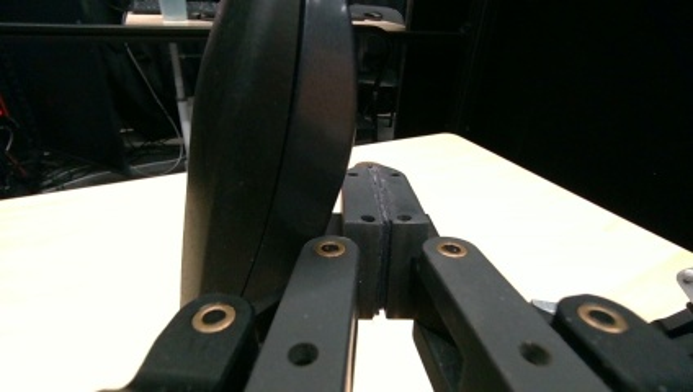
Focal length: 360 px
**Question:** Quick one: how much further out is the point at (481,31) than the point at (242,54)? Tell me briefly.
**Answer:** 4.0 ft.

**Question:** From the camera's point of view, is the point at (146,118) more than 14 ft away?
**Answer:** No

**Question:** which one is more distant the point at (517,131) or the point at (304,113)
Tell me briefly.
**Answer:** It would be the point at (517,131).

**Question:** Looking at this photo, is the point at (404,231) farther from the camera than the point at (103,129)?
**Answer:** No

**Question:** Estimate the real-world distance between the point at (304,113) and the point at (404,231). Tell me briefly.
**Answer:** My estimate is 0.1 ft.

